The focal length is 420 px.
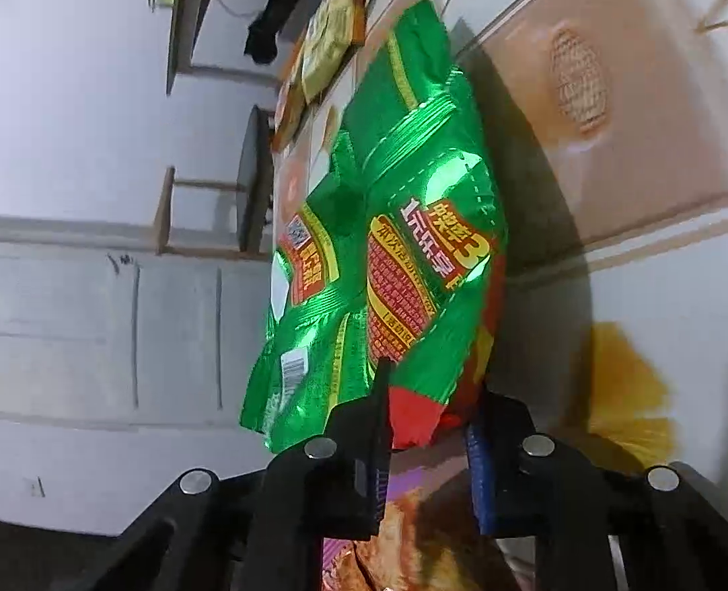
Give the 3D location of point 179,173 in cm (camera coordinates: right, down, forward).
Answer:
(-76.7, -48.0, 152.7)

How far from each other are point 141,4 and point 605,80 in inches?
89.27

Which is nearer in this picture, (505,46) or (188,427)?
(505,46)

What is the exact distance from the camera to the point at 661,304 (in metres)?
0.07

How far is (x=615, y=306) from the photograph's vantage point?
0.09 metres

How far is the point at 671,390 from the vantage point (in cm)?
7.1

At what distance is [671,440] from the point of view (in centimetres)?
6.9

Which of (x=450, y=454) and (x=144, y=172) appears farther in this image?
(x=144, y=172)

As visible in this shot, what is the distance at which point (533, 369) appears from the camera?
111mm

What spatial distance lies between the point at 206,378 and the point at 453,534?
1.82 metres

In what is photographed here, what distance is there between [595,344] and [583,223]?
1.26 inches

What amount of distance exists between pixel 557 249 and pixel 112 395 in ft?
6.40

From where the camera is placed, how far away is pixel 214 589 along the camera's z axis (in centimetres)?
5.9

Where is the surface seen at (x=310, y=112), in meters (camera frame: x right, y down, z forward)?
(-0.053, -0.167, 0.354)

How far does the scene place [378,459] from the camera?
0.09m

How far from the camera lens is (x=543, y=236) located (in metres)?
0.11

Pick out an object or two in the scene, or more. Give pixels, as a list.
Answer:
- shiny green snack bag (389, 227)

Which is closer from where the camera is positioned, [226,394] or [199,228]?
[199,228]
